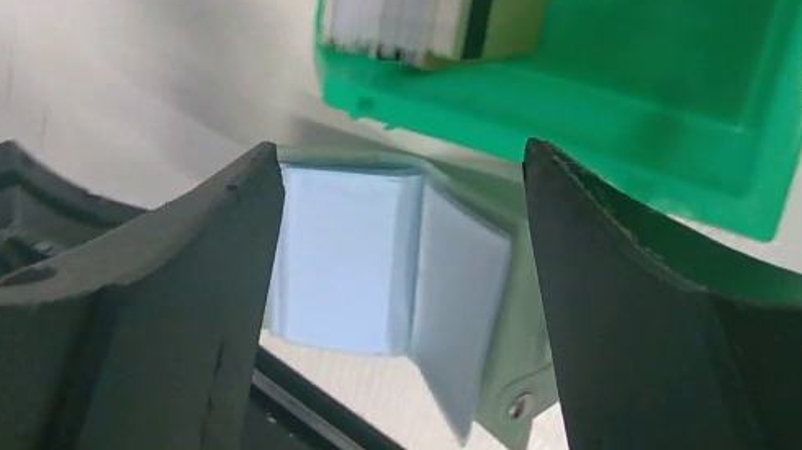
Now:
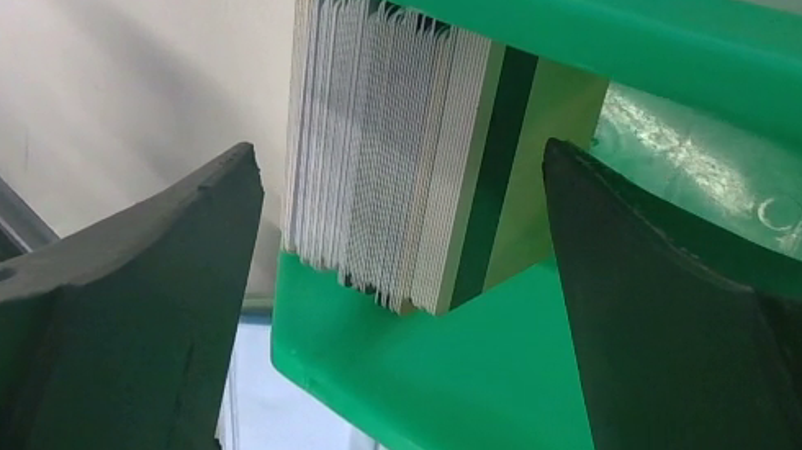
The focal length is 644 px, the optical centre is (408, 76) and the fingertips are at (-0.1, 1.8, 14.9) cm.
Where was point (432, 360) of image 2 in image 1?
[453, 90]
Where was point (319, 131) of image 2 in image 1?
out of view
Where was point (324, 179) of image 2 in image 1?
out of view
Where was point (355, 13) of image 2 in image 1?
out of view
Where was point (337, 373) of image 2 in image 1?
[382, 89]
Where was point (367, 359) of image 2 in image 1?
[404, 84]
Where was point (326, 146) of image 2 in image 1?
out of view
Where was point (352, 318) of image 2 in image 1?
[385, 77]
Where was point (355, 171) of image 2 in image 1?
out of view
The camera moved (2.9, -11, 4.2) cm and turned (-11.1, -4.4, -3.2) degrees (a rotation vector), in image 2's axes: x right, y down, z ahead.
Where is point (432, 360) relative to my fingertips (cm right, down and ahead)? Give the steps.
In image 1: (453, 90)
Lens distortion: small
With the camera's turn undone = (453, 90) rotated by (11.1, 4.4, 3.2) degrees = (507, -32)
Shift in y = -32 - 360 = -392 px
Pixels from centre = -32 - 76 = -108 px
Depth = (focal length · move down - pixels from centre · move ahead) / shift = (644 · (-11) - (-108) · 4.2) / (-392) = (-7084 - (-453.6)) / (-392) = -6630.4 / (-392) = 16.9 cm
Right of the camera = (x - centre x) · depth / focal length = (432 - 408) · 16.9 / 644 = 0.6 cm
Down from the camera = (y - centre y) · depth / focal length = (360 - 76) · 16.9 / 644 = 7.5 cm
Offset = (right, down, depth) - fingertips = (0.6, 7.5, 16.9) - (-0.1, 1.8, 14.9) = (0.7, 5.7, 2.0) cm
Between the fingers? no
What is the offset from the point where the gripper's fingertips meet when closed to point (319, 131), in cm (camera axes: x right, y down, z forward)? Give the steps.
In image 1: out of view, so can't triangulate
Depth ≈ 16.8 cm
Right of the camera = (x - centre x) · depth / focal length = (319 - 408) · 16.8 / 644 = -2.3 cm
Down from the camera = (y - centre y) · depth / focal length = (131 - 76) · 16.8 / 644 = 1.4 cm
Offset = (right, down, depth) - fingertips = (-2.3, 1.4, 16.8) - (-0.1, 1.8, 14.9) = (-2.2, -0.4, 1.9) cm
Between the fingers? maybe
